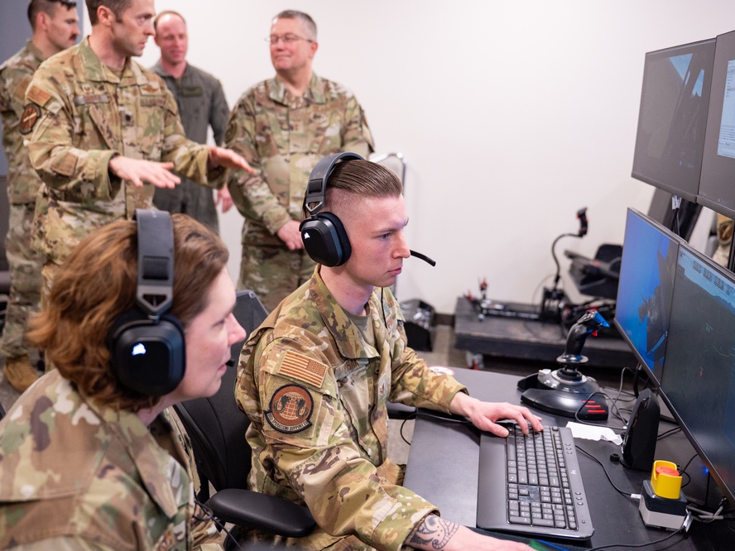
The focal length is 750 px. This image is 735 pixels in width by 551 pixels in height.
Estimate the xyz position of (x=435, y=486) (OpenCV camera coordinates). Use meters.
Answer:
(0.12, 0.38, 1.37)

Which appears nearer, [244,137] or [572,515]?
[572,515]

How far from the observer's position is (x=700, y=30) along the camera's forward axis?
3.88 meters

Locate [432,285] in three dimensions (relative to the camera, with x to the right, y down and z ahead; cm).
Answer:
(38, 6, 440)

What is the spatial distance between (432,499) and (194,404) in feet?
1.65

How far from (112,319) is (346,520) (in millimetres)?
564

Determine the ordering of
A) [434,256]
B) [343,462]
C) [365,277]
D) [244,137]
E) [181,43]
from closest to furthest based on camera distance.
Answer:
[343,462] → [365,277] → [244,137] → [181,43] → [434,256]

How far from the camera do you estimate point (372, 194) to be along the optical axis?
1.49m

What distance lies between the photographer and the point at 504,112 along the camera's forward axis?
4.12 m

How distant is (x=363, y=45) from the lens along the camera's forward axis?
4.18 m

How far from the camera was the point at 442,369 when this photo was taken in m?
1.83

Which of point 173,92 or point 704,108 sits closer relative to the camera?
point 704,108

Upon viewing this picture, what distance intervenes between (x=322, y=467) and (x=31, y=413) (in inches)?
20.9

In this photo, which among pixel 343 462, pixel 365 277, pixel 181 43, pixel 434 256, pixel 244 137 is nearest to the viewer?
pixel 343 462

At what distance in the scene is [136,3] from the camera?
2.36 meters

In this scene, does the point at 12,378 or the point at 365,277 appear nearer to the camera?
the point at 365,277

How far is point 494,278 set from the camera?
14.1 feet

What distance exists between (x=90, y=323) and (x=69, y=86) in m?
1.77

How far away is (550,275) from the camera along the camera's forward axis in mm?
4235

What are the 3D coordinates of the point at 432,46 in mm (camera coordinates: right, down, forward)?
(358, -1262, 4119)

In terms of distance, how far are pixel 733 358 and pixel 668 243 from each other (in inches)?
16.5

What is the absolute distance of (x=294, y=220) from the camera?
2.99 m

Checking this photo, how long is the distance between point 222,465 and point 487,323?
2.61 m
